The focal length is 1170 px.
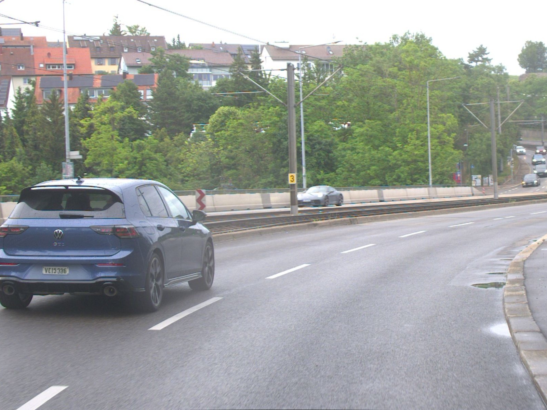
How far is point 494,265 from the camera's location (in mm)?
19368

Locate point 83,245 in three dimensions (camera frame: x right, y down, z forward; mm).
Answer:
(-1866, 395, 11548)

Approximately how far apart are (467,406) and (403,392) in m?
0.55

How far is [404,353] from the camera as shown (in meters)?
10.1

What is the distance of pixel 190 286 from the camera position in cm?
1454

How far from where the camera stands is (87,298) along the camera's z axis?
1156cm

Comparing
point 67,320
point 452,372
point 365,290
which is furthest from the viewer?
point 365,290

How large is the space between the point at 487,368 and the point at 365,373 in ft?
3.32

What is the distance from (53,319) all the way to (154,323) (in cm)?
101

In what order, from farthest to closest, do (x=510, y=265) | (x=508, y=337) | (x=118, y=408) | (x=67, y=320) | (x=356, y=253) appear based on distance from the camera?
1. (x=356, y=253)
2. (x=510, y=265)
3. (x=67, y=320)
4. (x=508, y=337)
5. (x=118, y=408)

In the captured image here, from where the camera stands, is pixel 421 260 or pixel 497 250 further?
pixel 497 250

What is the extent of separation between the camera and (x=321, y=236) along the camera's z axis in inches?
1110

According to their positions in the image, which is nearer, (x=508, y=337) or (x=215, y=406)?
(x=215, y=406)

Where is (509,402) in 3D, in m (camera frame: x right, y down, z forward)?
(1.62, 1.35, 8.05)

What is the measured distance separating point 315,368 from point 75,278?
3.25 m

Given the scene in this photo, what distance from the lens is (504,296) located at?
47.8ft

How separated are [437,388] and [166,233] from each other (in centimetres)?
501

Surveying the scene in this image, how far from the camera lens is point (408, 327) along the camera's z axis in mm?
11448

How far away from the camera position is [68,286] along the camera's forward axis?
11.5 m

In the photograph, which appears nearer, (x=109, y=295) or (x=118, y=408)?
(x=118, y=408)

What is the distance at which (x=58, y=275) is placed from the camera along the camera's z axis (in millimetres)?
11498

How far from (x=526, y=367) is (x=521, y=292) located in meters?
5.20

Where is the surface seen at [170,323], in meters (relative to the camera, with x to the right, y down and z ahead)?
(-1.04, 1.19, 11.80)
